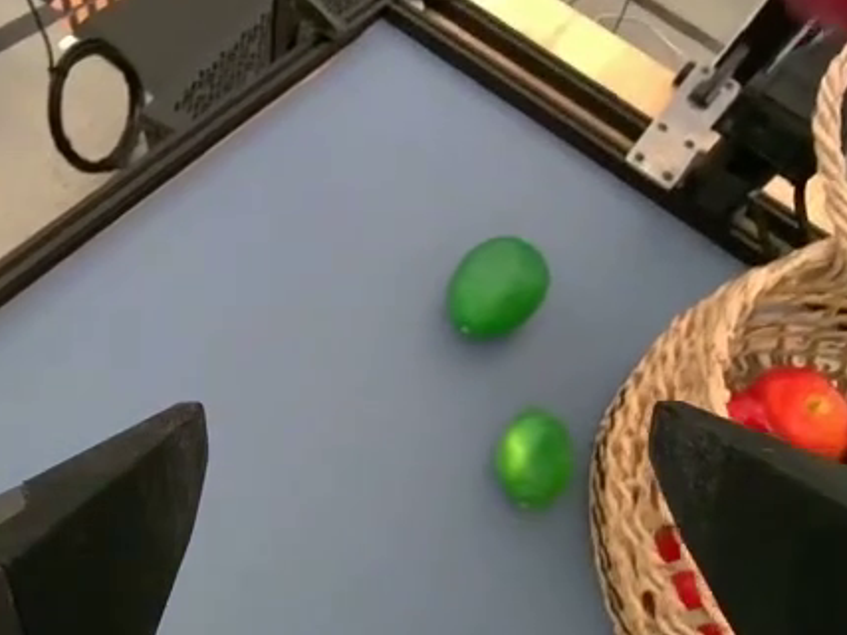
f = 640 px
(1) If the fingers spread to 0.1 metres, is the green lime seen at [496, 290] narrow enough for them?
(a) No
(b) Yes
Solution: (b) Yes
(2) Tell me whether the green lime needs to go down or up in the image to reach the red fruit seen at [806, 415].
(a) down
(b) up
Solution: (a) down
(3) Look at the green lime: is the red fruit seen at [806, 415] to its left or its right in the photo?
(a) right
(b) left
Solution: (a) right
